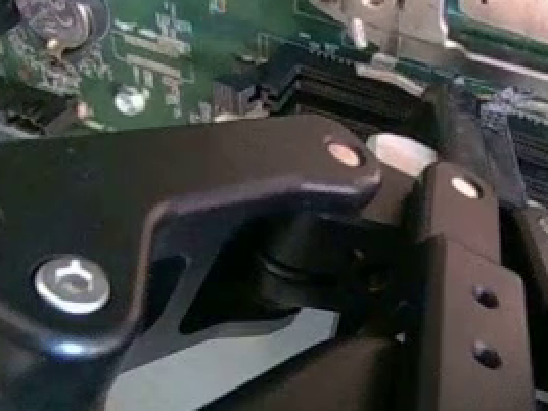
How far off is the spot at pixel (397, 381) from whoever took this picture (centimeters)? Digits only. 8.2
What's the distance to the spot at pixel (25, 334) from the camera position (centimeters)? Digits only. 7.1
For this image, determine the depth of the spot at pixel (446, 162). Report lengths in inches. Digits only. 4.8
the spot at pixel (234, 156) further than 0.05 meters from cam yes
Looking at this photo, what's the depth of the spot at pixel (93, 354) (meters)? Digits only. 0.072
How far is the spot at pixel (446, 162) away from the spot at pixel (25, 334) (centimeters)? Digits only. 7.2
